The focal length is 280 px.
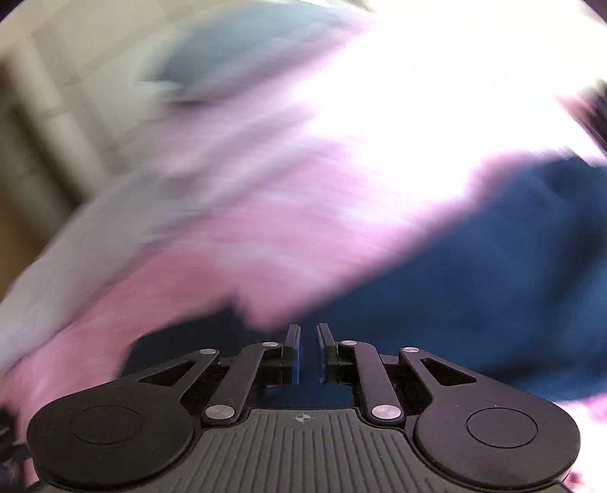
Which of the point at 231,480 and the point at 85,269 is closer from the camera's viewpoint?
the point at 231,480

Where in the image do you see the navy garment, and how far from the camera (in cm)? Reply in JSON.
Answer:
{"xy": [474, 303], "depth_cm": 20.6}

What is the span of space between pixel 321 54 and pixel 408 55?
0.723ft

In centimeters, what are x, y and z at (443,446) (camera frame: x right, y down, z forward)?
(2.9, 3.6, 4.2)

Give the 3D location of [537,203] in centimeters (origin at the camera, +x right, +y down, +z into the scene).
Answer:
(27.5, -7.2, 23.4)

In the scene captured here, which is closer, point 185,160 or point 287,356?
point 287,356

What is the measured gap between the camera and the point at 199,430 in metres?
0.051

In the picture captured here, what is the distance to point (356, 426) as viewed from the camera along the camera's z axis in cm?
5.3

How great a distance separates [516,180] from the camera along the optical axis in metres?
0.271

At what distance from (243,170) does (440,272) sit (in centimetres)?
37.1

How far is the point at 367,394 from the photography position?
6.4 cm

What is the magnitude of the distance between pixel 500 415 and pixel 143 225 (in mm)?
549

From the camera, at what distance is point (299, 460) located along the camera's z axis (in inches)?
1.71

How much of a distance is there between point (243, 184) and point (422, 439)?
0.491 metres

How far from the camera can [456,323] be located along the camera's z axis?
20.3 centimetres

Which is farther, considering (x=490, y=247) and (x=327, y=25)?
(x=327, y=25)

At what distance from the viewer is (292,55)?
42.2 cm

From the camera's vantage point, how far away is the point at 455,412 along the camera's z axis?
52 millimetres

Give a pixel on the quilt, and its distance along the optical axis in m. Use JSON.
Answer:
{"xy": [95, 235], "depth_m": 0.444}
